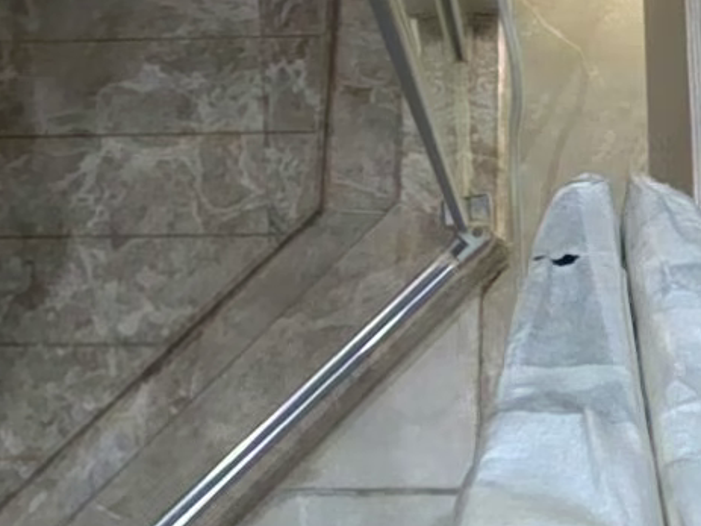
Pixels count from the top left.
- Give the 3D distance separating the point at (x=203, y=105) and the point at (x=464, y=385). In cm, please. Reply in plain English.
- Close to 26.7cm.
- Tell me how far into the scene the point at (x=20, y=358) sits, measured from the camera. In cm, please. Reply in plain English.
- Around 68.0cm.
- Work out how far the point at (x=542, y=100) is from the camera's viewpoint. In cm, please. Reply in plain English.
- Depth: 68.3cm.
- What's the camera depth reading for the point at (x=203, y=105) (cm)? Reply in plain English.
- 71.1cm or so.
- the depth at the point at (x=464, y=385) (cm)? Reply in plain English.
- The point at (x=464, y=385) sits about 64.2cm away.
- what depth is the point at (x=314, y=162) at
In cm, please. Reply in plain English.
- The depth is 68.7cm.
